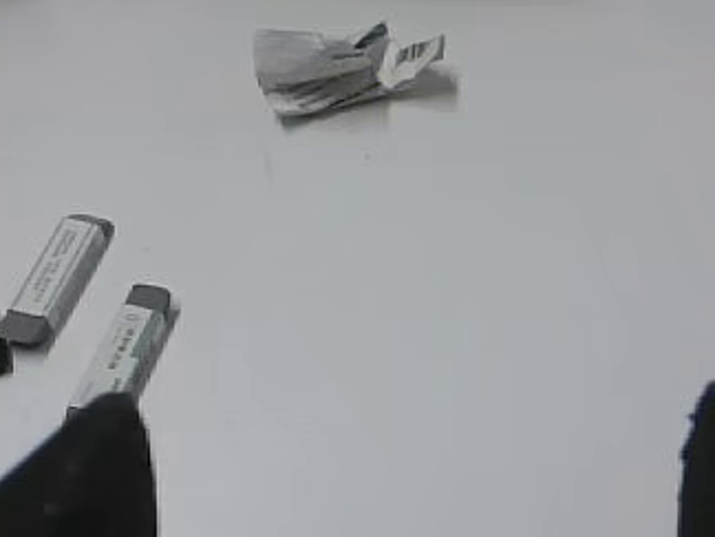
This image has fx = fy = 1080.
The depth of the point at [206, 390] is 37.6 centimeters.
The distance from the camera to the point at [524, 401] is 36.9 centimeters.
Behind the point at [515, 476], at a greater camera distance, sits the point at [605, 248], by 5.4 centimeters.
The distance between the camera and the point at [502, 451] comes out to 35.8 centimeters.
The z-distance from the camera to the point at [376, 186] is 42.7 centimeters.
The scene depth at the point at [632, 133] is 44.0 centimeters.
The straight-line distance between the point at [605, 248] and the point at [524, 401] is 7.5 centimeters.
